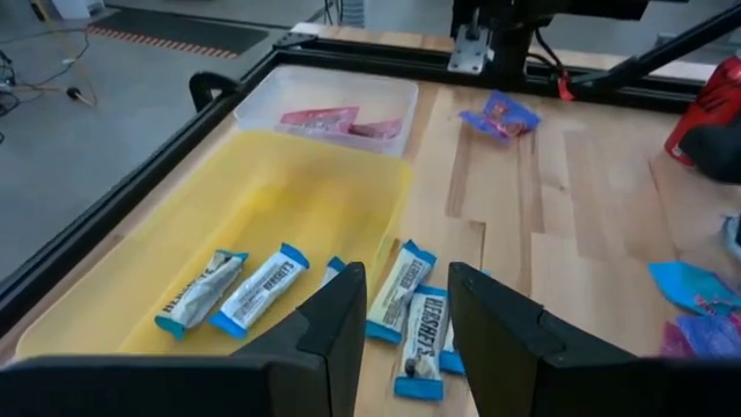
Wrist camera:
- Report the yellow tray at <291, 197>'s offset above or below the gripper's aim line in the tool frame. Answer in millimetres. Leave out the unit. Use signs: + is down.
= 67
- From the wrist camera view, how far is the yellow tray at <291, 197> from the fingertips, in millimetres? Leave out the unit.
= 312
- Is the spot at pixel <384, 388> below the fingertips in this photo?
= yes
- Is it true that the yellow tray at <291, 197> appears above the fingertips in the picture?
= yes
